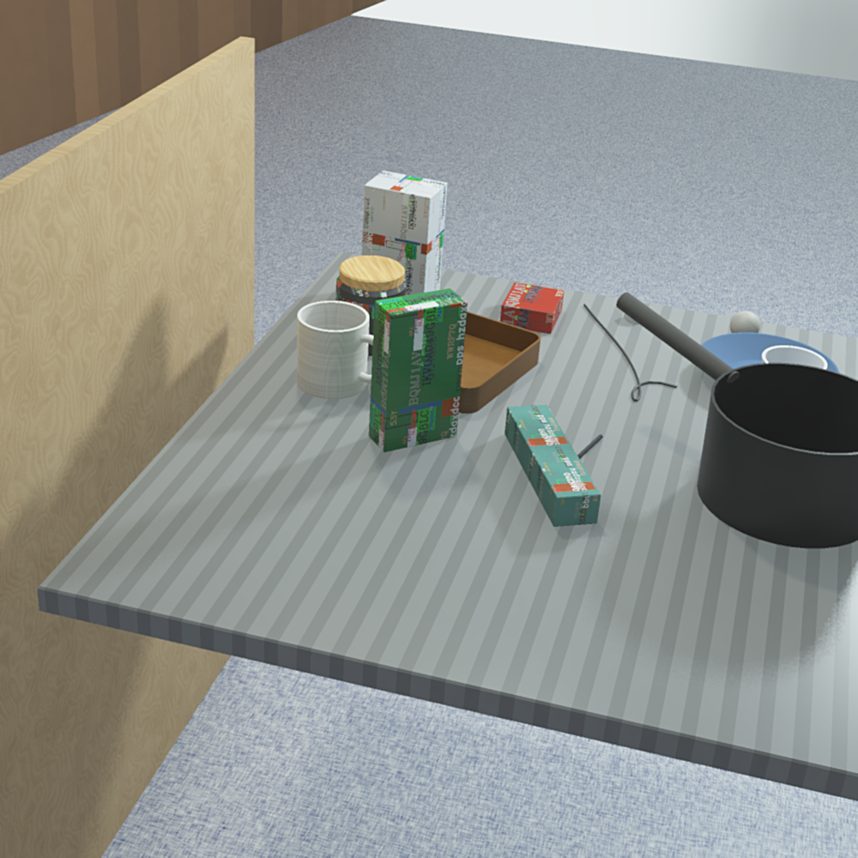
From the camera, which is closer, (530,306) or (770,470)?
(770,470)

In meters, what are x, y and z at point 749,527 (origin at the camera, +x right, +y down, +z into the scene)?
(0.333, 0.102, 1.454)

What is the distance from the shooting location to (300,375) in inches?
65.58

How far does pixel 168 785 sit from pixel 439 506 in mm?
861

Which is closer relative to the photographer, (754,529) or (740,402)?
(754,529)

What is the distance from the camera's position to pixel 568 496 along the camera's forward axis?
4.707 ft

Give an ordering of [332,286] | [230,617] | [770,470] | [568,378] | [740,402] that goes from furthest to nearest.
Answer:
[332,286], [568,378], [740,402], [770,470], [230,617]

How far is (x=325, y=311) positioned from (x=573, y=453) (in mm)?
373

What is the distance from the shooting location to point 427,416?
1.56 metres

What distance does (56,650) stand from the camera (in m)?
1.69

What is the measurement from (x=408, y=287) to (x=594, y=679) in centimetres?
76.2

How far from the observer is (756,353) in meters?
1.82

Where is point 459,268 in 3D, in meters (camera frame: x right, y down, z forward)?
(0.084, -0.443, 3.847)

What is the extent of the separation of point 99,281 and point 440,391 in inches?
16.57

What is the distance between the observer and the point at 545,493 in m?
1.47

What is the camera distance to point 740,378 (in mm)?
1547

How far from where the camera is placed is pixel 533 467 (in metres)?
1.51
